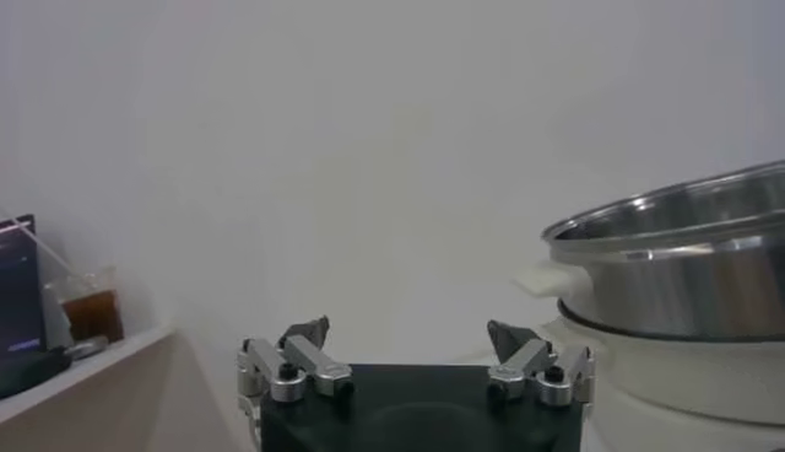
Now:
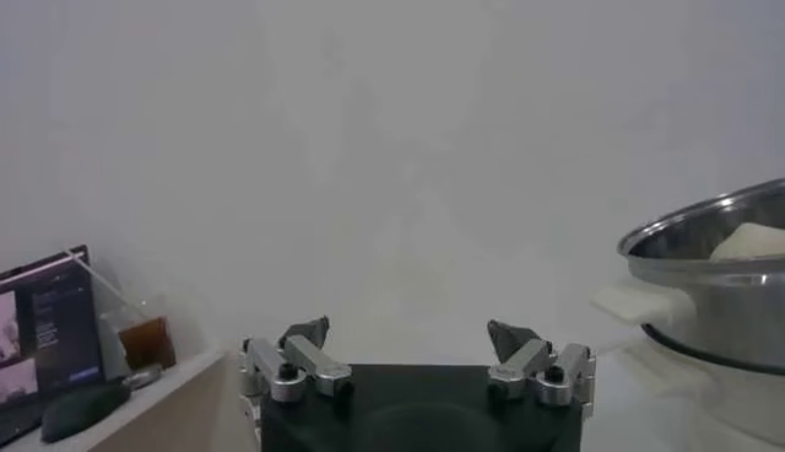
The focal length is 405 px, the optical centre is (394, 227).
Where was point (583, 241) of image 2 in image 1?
[526, 234]
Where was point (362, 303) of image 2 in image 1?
[314, 285]
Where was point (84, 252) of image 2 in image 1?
[30, 221]
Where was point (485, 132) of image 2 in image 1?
[440, 125]
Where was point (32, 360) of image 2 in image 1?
out of view
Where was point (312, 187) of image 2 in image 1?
[270, 168]
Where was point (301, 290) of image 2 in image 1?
[254, 269]
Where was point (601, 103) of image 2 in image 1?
[549, 106]
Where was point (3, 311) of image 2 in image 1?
out of view
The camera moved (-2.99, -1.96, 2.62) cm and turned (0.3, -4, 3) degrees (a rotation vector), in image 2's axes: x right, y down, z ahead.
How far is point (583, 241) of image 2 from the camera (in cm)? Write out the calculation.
Same point in image 1: (526, 234)
Lens distortion: small
Corrected for the turn = (526, 234) rotated by (-0.3, 4, -3) degrees = (558, 228)
Shift in x = 558 - 583 = -25 px
Pixels from centre = 558 - 394 = 164 px
Depth = (focal length · move right - pixels from centre · move ahead) / shift = (405 · (-2.99) - 164 · 2.62) / (-25) = (-1210.95 - 429.68) / (-25) = -1640.63 / (-25) = 65.6 cm
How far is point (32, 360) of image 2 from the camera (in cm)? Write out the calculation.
Same point in image 1: out of view, so can't triangulate
Estimated depth ≈ 70.5 cm
